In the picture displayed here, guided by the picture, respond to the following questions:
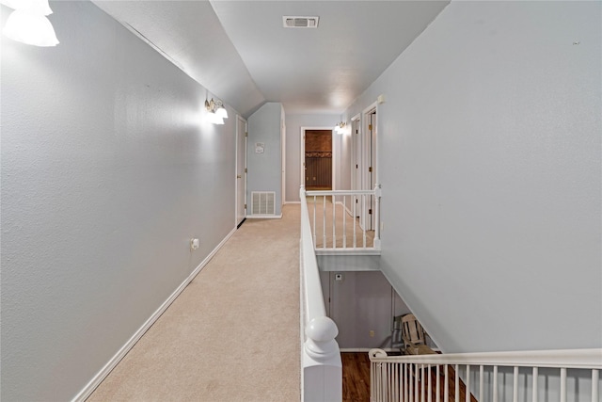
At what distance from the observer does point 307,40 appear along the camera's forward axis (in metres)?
3.07

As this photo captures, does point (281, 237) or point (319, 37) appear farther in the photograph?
point (281, 237)

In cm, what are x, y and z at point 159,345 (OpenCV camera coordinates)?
(-99, 102, 223)

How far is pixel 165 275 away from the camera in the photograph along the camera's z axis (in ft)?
9.04

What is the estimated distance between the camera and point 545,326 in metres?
1.49

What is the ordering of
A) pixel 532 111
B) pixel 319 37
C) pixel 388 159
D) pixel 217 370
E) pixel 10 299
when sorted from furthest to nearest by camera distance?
pixel 388 159
pixel 319 37
pixel 217 370
pixel 532 111
pixel 10 299

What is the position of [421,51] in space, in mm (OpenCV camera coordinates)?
(1085, -1343, 2854)

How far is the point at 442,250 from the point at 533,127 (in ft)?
4.04

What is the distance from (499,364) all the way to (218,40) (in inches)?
123

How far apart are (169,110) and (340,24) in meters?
1.65

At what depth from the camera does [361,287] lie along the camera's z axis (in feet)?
20.9

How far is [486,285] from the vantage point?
193 cm

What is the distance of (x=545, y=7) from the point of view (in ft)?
4.75

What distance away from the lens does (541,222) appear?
1.50 metres

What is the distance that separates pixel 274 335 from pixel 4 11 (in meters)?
2.27

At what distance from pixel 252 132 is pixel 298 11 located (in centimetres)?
445

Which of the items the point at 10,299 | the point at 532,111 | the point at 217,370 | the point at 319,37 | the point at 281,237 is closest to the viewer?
the point at 10,299

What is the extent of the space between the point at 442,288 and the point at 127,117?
8.61 ft

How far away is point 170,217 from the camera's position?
2.84 m

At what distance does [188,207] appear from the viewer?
330cm

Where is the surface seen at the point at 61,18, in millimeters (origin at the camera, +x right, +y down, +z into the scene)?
(-1156, -881, 1535)

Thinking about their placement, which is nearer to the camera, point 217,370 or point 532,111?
point 532,111

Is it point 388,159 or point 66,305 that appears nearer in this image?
point 66,305
